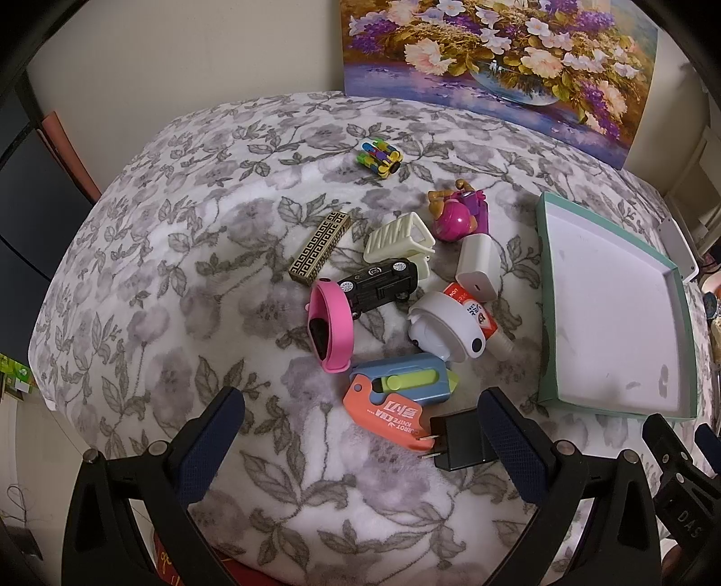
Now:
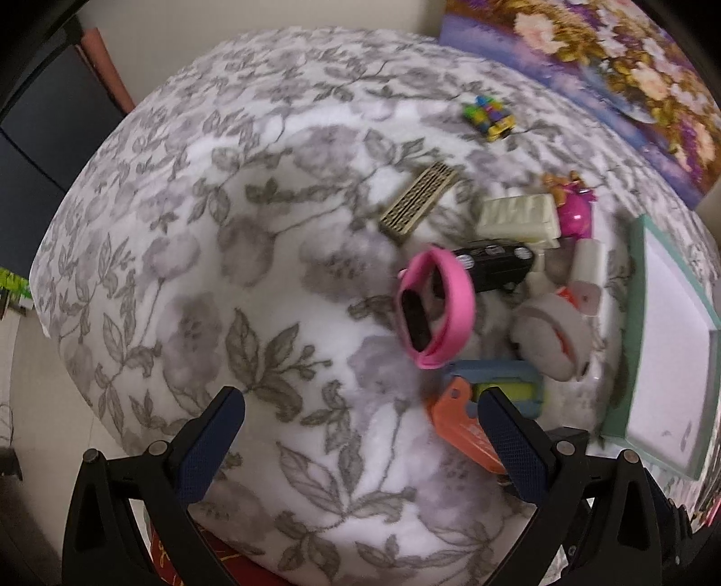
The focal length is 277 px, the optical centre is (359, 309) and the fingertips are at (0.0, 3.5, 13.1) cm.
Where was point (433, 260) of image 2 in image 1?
[320, 292]
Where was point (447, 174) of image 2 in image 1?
[340, 220]
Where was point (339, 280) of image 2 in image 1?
[268, 321]
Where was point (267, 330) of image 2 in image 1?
[223, 368]
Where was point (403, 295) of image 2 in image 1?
[311, 323]
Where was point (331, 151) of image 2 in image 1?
[254, 223]
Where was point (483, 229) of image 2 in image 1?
[368, 256]
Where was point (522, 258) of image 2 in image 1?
[398, 271]
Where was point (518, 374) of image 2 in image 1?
[418, 364]
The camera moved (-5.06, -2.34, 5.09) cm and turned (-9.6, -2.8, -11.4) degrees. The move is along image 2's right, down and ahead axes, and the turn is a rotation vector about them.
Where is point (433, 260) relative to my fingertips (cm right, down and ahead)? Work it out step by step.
In image 1: (320, 292)
Lens distortion: small
Without the rotation = (320, 292) rotated by (9.6, 2.8, 11.4) degrees = (342, 239)
Shift in x = 342 - 433 = -91 px
Pixels from centre = 342 - 359 = -17 px
Depth = (focal length * move right - pixels from centre * move ahead) / shift = (277 * (-5.06) - (-17) * 5.09) / (-91) = (-1401.62 - (-86.53)) / (-91) = -1315.09 / (-91) = 14.5 cm
Right of the camera ≈ 4.0 cm
Down from the camera ≈ -2.7 cm
From the fingertips = (right, down, depth) - fingertips = (4.0, -2.7, 14.5) - (0.0, 3.5, 13.1) = (4.0, -6.2, 1.4) cm
Is that point where the fingertips would close? no
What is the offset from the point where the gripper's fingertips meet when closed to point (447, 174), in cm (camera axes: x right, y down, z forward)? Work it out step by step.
In image 1: (340, 220)
Lens distortion: too large to triangulate
Depth ≈ 18.2 cm
Right of the camera ≈ 6.6 cm
Down from the camera ≈ -10.1 cm
From the fingertips = (right, down, depth) - fingertips = (6.6, -10.1, 18.2) - (0.0, 3.5, 13.1) = (6.6, -13.6, 5.1) cm
Is that point where the fingertips would close? no
